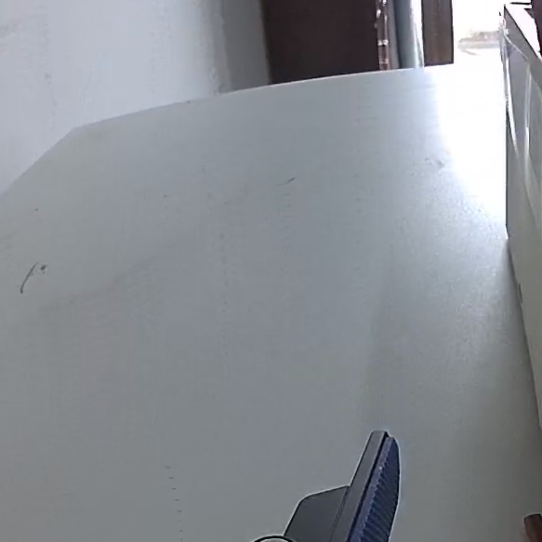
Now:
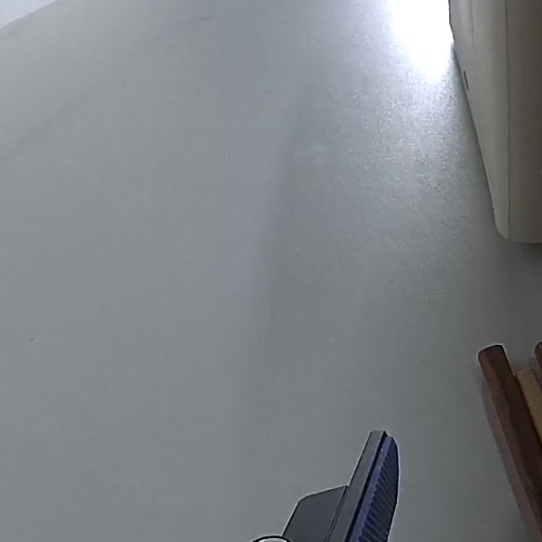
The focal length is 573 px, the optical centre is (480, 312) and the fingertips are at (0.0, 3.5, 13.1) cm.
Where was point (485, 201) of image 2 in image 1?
[531, 399]
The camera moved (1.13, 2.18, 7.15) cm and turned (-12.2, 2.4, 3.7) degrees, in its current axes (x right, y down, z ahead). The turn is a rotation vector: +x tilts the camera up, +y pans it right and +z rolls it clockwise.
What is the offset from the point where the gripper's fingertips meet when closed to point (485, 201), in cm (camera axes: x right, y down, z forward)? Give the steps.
Match in image 1: (531, 399)
Lens distortion: small
Corrected for the turn = (531, 399) rotated by (12.2, -2.4, -3.7) degrees = (508, 274)
Shift in y = 274 - 201 = 73 px
Pixels from centre = 274 - 312 = -38 px
Depth = (focal length · move down - pixels from centre · move ahead) / shift = (573 · 2.18 - (-38) · 7.15) / 73 = (1249.14 - (-271.7)) / 73 = 1520.84 / 73 = 20.8 cm
Right of the camera = (x - centre x) · depth / focal length = (485 - 480) · 20.8 / 573 = 0.2 cm
Down from the camera = (y - centre y) · depth / focal length = (201 - 312) · 20.8 / 573 = -4.0 cm
Offset = (right, down, depth) - fingertips = (0.2, -4.0, 20.8) - (0.0, 3.5, 13.1) = (0.2, -7.5, 7.7) cm
Between the fingers? no
